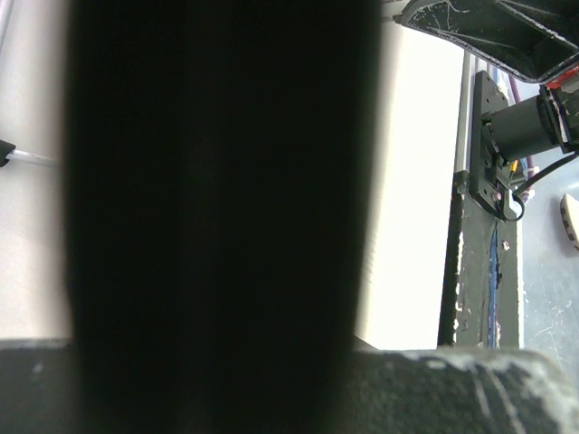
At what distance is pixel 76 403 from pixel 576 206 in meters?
0.711

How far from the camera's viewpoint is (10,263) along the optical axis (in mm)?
154

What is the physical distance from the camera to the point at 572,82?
0.625 ft

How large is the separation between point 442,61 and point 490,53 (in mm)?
300

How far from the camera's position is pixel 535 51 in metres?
0.188

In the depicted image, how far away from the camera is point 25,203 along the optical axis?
6.38 inches

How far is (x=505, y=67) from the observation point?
188 mm

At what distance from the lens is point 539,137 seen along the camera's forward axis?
423mm

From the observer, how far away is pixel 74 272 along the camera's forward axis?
16.7 cm

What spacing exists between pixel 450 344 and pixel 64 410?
1.156 ft

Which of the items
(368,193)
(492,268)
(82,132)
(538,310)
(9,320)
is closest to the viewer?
(9,320)

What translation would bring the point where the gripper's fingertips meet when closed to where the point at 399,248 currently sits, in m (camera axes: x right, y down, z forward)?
(0.099, 0.006, 0.174)

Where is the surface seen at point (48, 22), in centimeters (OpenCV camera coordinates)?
(-11.9, -9.6, 18.5)

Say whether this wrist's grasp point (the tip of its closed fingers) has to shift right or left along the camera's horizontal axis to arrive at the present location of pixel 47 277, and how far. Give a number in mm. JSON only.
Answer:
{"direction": "left", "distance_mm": 94}

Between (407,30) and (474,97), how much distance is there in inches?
4.70

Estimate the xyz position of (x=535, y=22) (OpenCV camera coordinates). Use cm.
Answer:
(10.5, -8.4, 17.3)

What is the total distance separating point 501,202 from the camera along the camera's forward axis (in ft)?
1.432

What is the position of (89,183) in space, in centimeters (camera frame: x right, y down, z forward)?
(-9.5, -1.6, 17.9)

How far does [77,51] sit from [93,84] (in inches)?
0.73

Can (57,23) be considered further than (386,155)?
No

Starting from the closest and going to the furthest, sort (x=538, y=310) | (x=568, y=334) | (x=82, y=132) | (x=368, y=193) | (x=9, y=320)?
1. (x=9, y=320)
2. (x=82, y=132)
3. (x=368, y=193)
4. (x=538, y=310)
5. (x=568, y=334)

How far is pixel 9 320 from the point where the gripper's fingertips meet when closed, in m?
0.105

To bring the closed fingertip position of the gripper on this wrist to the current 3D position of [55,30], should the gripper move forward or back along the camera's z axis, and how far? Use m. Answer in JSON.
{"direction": "forward", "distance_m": 0.037}

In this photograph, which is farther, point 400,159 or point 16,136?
point 400,159

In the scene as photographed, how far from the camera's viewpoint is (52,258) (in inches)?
6.44

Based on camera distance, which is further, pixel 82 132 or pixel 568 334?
pixel 568 334

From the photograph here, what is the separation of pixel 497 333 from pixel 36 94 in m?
0.413
